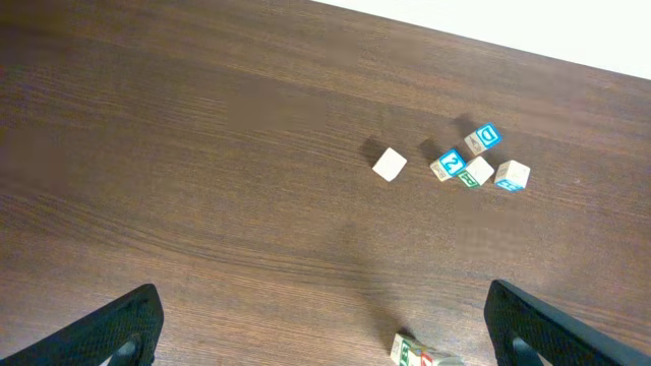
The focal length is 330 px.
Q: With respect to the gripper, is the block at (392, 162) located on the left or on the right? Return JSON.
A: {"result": "right"}
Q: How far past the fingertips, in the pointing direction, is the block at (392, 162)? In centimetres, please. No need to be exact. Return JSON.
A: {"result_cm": 34}
